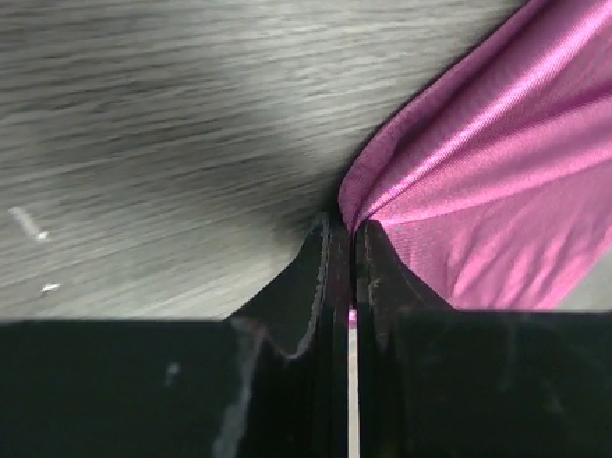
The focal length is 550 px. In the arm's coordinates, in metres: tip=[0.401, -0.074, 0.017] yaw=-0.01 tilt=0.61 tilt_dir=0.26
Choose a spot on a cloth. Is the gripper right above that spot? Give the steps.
Cloth: at (506, 177)
Going straight down, the gripper lands at: (341, 214)
Error right in the image: about 0.062 m
Error up in the image: about -0.014 m (measured in the arm's xy plane; from this camera angle, the point appears above the landing spot)
Image right, in the arm's axes = (cos(yaw), sin(yaw)) = (cos(-0.01), sin(-0.01)) = (1.000, -0.010)
Image up, in the arm's axes = (-sin(yaw), cos(yaw)) = (0.010, 1.000)
Move = error right * image right + error up * image up = 0.062 * (1.000, -0.010) + (-0.014) * (0.010, 1.000) = (0.062, -0.015) m
New position = tip + move = (0.401, -0.074) + (0.062, -0.015) = (0.463, -0.089) m
Length of the move = sqrt(0.062^2 + (-0.015)^2) = 0.064 m
Lined up (within 0.02 m)? 0.064 >= 0.02, so no
